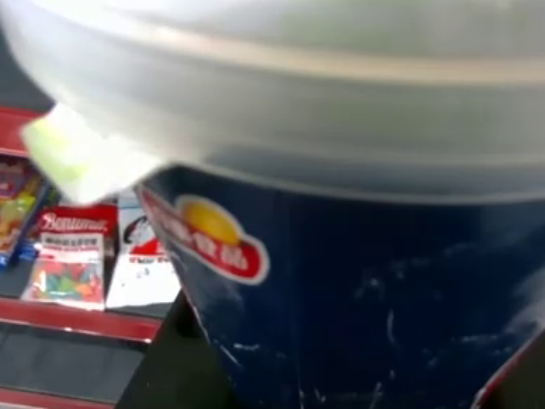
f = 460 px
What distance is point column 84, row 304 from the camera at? Close to 72.6 centimeters.
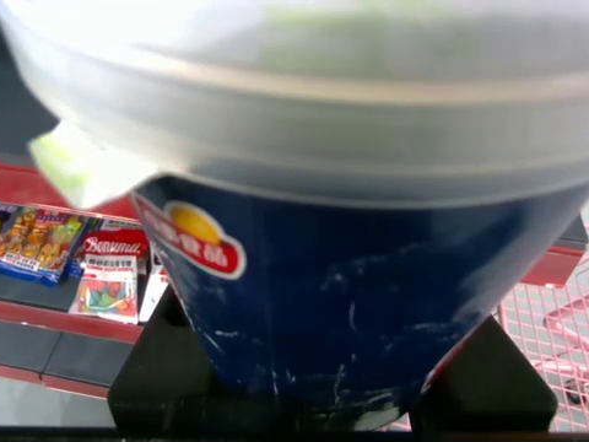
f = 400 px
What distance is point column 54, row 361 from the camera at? Close to 104.6 centimeters.
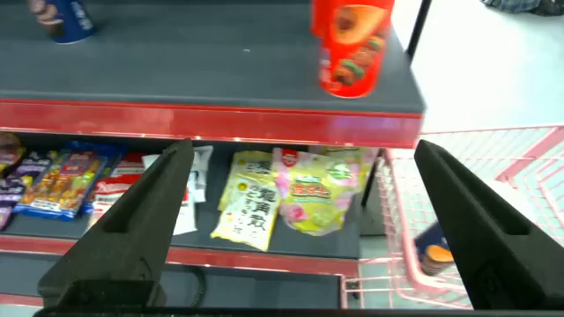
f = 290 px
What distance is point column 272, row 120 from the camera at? Close to 32.6 centimeters.
